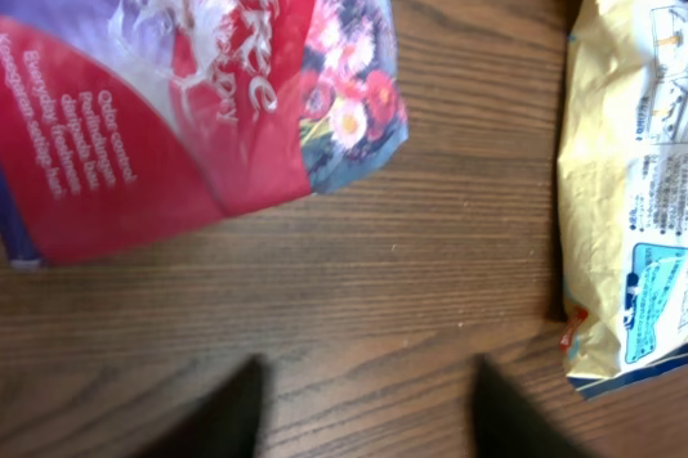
Move the end effector until it points at the packet located at [660, 61] — how far in each direction, sideways and vertical? Reply in plain English. Just 0.137 metres right and 0.057 metres up.
